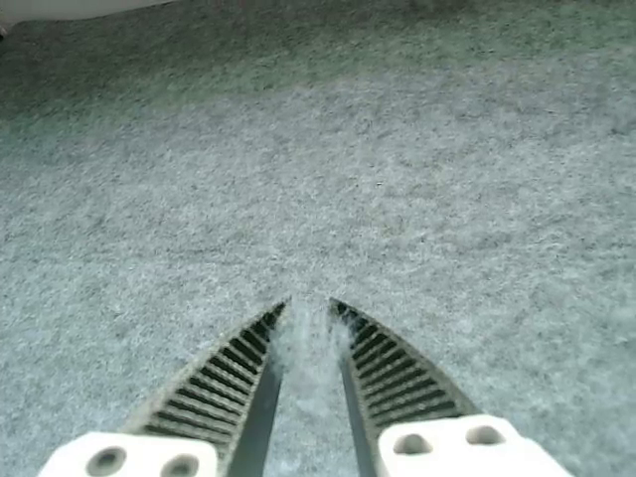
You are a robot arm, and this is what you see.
Q1. Pixel column 379, row 239 is less than 6 in from camera, true?
A1. no

Q2. Pixel column 430, row 388 is less than 9 in from camera, true?
A2. yes

Q3. Pixel column 151, row 460 is less than 6.5 in from camera, true?
A3. yes

Q4. Pixel column 549, row 363 is less than 4 in from camera, true?
A4. no

Q5. Pixel column 238, row 321 is less than 20 in from camera, true?
A5. yes

Q6. Pixel column 253, row 341 is less than 7.6 in from camera, true?
A6. yes

